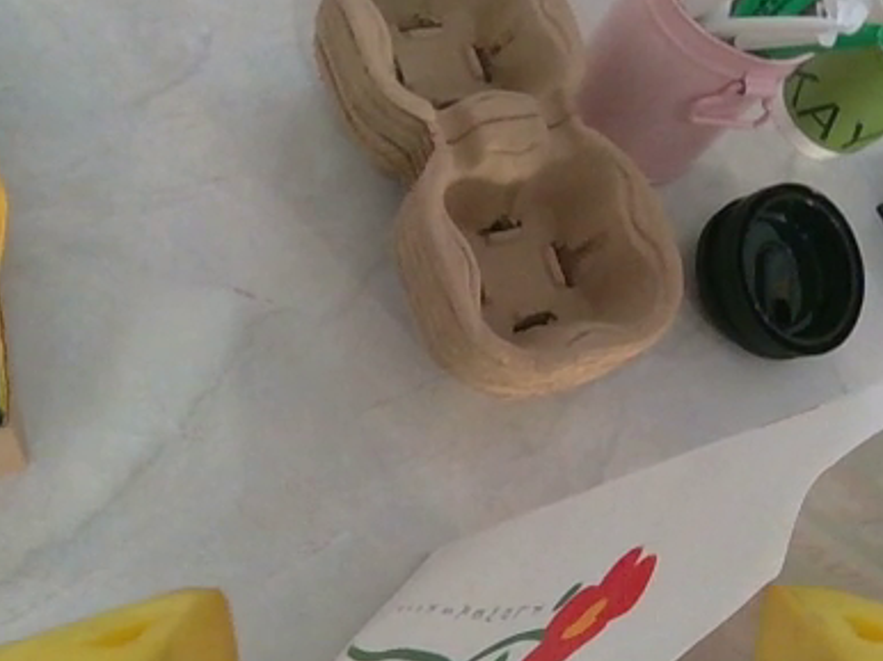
Q1. Seen in this image, does the gripper lie right or left of the loose black lid?
A1. left

Q2. Does moving the gripper forward 10 in result in the fingertips passing the loose black lid?
A2. no

